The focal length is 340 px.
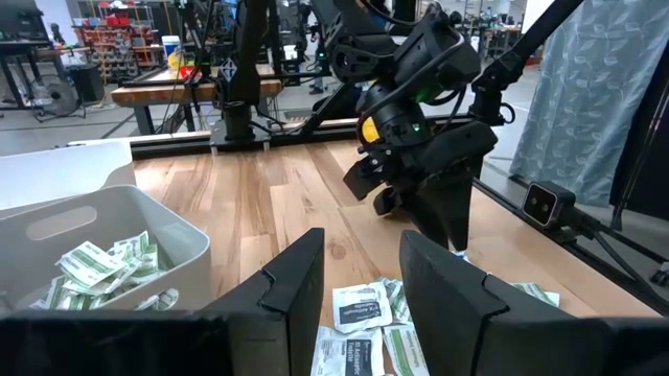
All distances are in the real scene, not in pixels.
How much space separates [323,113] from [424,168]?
1.446ft

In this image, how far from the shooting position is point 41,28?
3.754 m

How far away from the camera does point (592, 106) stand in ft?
5.274

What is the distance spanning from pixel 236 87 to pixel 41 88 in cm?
462.0

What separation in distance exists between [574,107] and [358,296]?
185.0 cm

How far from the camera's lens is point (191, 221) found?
449 millimetres

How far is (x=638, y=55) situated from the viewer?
144.2cm

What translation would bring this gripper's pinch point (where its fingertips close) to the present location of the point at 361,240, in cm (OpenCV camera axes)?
(1.7, 3.6, 27.9)

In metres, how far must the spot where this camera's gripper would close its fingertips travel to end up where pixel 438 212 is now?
0.233

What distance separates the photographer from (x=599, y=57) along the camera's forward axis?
1.532 meters

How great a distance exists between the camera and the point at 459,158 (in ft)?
0.975

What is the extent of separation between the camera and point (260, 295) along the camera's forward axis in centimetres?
6.4

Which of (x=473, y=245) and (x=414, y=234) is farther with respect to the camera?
(x=473, y=245)

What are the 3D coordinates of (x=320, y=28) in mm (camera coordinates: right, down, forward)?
(-19, -183, 376)

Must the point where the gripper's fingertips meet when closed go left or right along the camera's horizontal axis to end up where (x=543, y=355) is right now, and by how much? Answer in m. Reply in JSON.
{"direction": "right", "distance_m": 0.019}

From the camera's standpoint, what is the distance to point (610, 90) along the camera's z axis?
5.066 ft

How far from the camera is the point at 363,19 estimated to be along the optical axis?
0.363 meters

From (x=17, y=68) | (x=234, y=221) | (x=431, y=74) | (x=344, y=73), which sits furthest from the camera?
(x=17, y=68)

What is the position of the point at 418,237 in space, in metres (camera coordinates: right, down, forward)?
(0.024, 0.013, 0.099)

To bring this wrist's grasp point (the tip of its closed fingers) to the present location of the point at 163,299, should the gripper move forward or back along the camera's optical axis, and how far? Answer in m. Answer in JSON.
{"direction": "forward", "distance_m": 0.128}

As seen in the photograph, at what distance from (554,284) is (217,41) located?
0.626 metres

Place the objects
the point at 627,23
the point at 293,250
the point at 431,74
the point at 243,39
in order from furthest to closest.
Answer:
the point at 627,23 → the point at 243,39 → the point at 431,74 → the point at 293,250

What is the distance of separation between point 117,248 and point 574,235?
478 millimetres

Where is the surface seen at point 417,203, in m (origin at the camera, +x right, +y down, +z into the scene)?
(0.081, 0.010, 0.340)

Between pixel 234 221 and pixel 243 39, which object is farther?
pixel 243 39

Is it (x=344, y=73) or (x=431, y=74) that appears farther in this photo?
(x=344, y=73)
